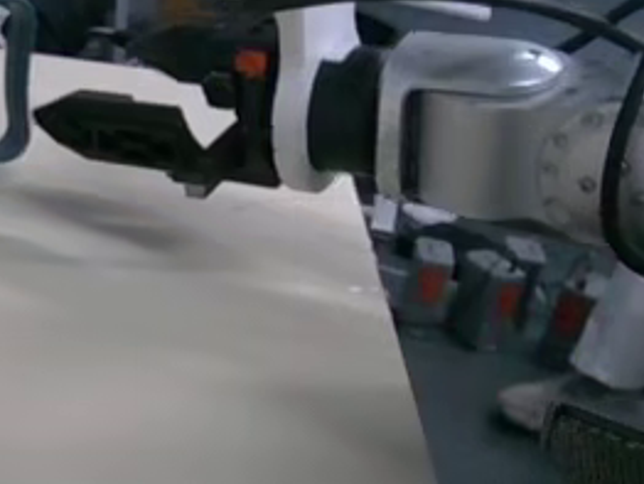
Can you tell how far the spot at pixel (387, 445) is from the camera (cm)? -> 31.2 centimeters
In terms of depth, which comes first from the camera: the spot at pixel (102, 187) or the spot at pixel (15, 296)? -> the spot at pixel (15, 296)
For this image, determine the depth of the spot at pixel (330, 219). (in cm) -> 48.2 centimeters
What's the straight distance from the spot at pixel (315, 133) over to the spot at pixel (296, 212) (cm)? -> 11.0 centimeters
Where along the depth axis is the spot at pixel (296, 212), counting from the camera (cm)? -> 48.4 centimeters
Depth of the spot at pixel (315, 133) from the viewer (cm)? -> 37.8 centimeters
